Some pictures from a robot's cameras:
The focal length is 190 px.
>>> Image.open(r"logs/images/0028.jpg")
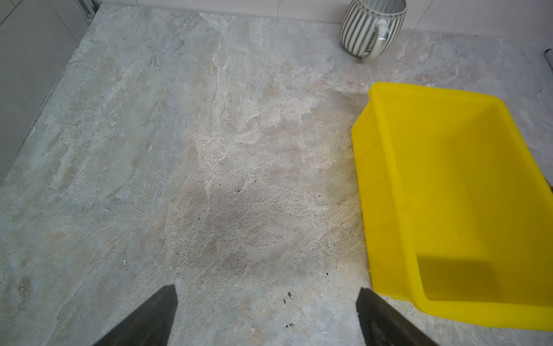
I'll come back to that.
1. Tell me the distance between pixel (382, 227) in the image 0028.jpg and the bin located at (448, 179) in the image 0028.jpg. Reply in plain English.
About 167 millimetres.
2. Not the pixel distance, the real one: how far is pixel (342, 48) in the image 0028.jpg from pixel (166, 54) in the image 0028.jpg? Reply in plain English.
321 millimetres or so.
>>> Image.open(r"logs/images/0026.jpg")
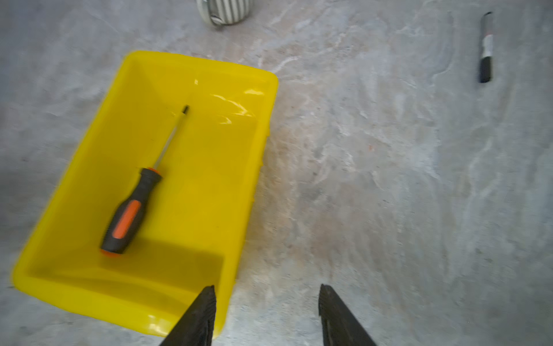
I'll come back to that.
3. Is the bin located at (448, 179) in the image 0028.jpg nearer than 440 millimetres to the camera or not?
yes
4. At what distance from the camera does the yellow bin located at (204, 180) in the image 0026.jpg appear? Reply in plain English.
I'd estimate 260 millimetres.
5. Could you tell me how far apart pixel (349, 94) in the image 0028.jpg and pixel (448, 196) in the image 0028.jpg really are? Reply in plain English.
That's roughly 202 millimetres.
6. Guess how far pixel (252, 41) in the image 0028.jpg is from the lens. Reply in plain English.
Roughly 359 millimetres.
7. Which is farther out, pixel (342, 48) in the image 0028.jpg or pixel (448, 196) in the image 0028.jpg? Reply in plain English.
Farther: pixel (342, 48) in the image 0028.jpg
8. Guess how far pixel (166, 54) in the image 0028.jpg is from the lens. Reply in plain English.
About 330 millimetres.
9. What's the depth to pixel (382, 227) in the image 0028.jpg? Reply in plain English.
Estimated at 201 millimetres.
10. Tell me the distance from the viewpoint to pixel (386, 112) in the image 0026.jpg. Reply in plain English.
I'd say 288 millimetres.
